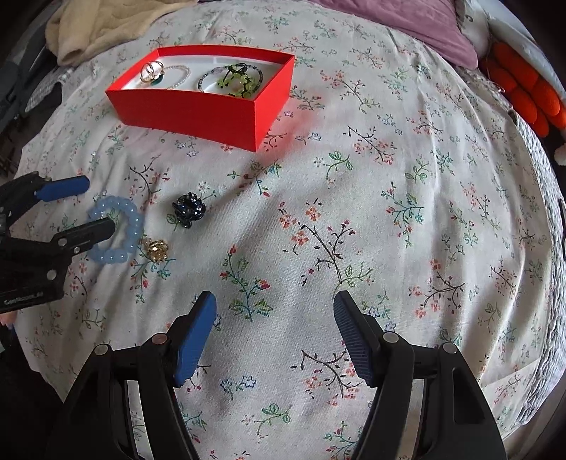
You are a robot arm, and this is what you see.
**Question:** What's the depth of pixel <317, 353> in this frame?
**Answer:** 127 millimeters.

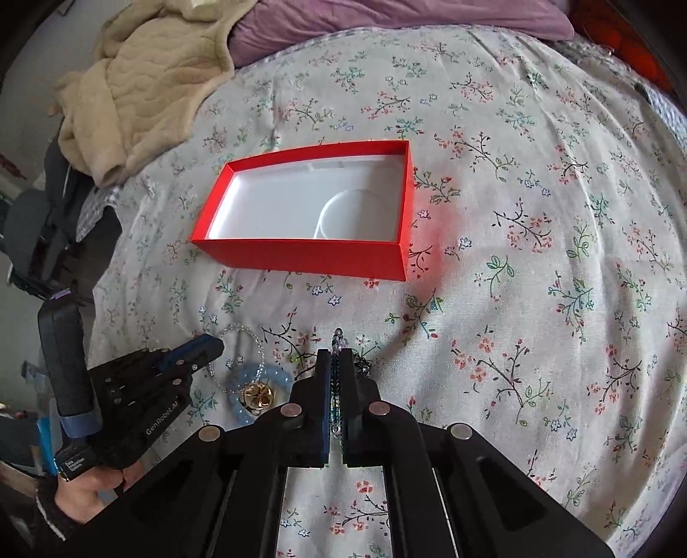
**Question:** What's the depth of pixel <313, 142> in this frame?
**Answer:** 274 millimeters.

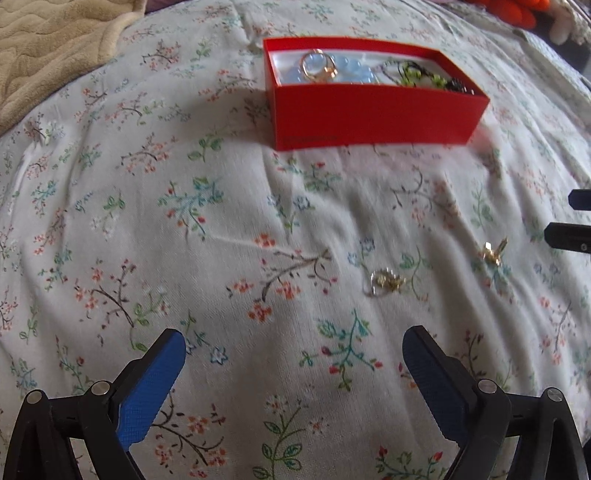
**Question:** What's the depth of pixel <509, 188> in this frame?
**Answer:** 179 millimeters.

